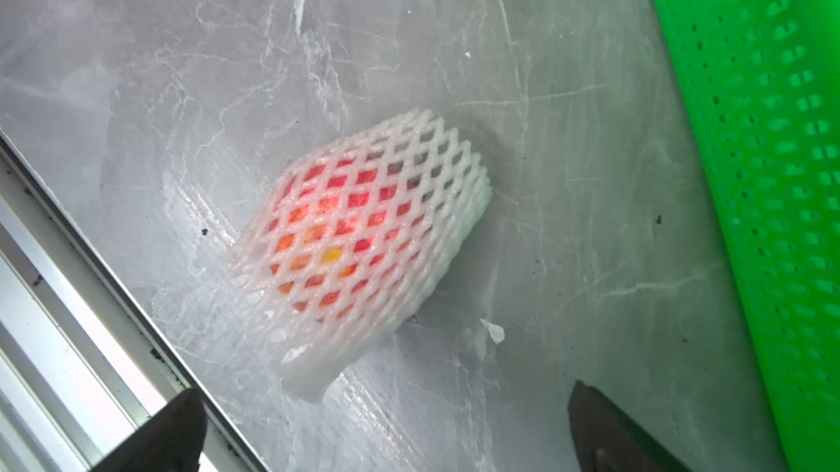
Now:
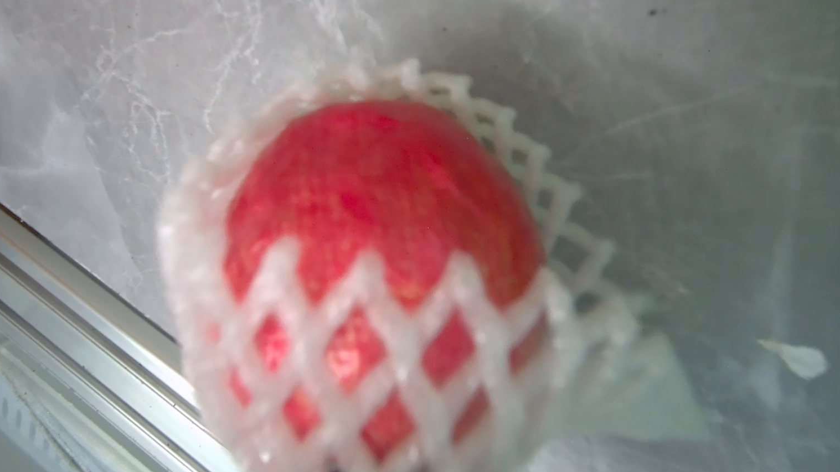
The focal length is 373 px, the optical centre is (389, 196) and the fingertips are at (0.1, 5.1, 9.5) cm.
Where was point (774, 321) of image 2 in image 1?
[487, 309]
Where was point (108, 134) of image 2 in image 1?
[135, 94]
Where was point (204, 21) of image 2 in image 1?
[248, 63]
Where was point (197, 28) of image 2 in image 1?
[241, 65]
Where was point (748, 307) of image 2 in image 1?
[479, 298]
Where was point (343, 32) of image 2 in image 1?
[327, 103]
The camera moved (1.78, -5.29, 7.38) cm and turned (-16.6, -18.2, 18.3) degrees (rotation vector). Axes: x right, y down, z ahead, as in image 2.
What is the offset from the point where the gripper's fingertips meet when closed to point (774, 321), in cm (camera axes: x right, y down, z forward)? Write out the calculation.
In image 1: (487, 309)
Lens distortion: small
With the camera's turn undone = (487, 309) rotated by (16.6, 18.2, -18.3) degrees = (641, 146)
Disparity in y = 146 - 321 = -175 px
Pixels from centre = 146 - 196 = -50 px
Depth = (focal length * move down - pixels from centre * move ahead) / disparity = (373 * (-5.29) - (-50) * 7.38) / (-175) = (-1973.17 - (-369)) / (-175) = -1604.17 / (-175) = 9.2 cm
Right of the camera: about 9.6 cm
Down from the camera: about 2.9 cm
From the fingertips = (right, down, depth) - fingertips = (9.6, 2.9, 9.2) - (0.1, 5.1, 9.5) = (9.5, -2.2, -0.3) cm
Between the fingers? no
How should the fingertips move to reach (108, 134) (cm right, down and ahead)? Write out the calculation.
In image 1: (135, 94)
Lens distortion: small
With the camera's turn undone = (135, 94) rotated by (16.6, 18.2, -18.3) degrees = (234, 59)
Disparity in x = 234 - 108 = 126 px
Pixels from centre = 234 - 389 = -155 px
Depth = (focal length * move right - pixels from centre * move ahead) / disparity = (373 * 1.78 - (-155) * 7.38) / 126 = (663.94 - (-1143.9)) / 126 = 1807.84 / 126 = 14.3 cm
Right of the camera: about -10.8 cm
Down from the camera: about -2.2 cm
From the fingertips = (right, down, depth) - fingertips = (-10.8, -2.2, 14.3) - (0.1, 5.1, 9.5) = (-10.9, -7.3, 4.8) cm
Between the fingers? no
